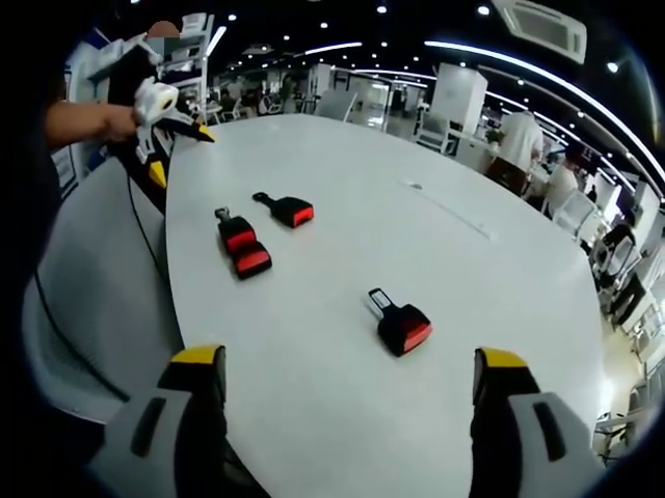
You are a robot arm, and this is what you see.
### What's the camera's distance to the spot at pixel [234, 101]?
It's about 152.9 in away.

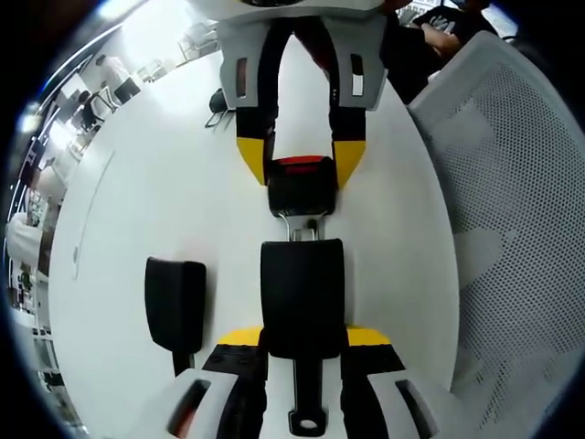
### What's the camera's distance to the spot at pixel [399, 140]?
It's about 6.7 in away.

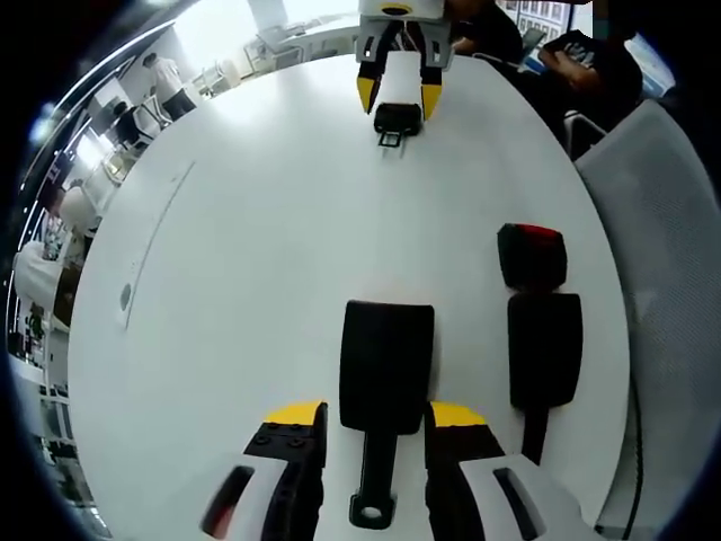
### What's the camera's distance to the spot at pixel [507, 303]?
It's about 5.8 in away.

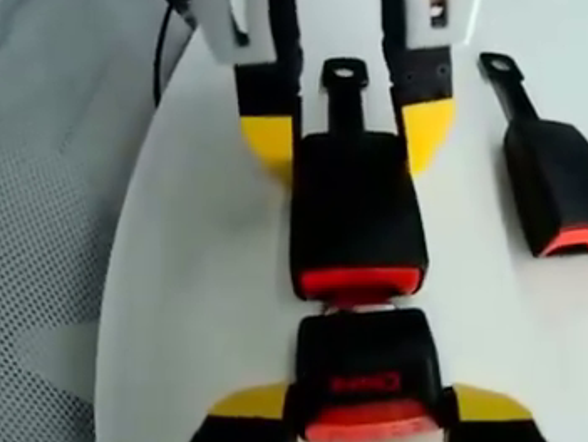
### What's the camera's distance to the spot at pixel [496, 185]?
It's about 6.2 in away.

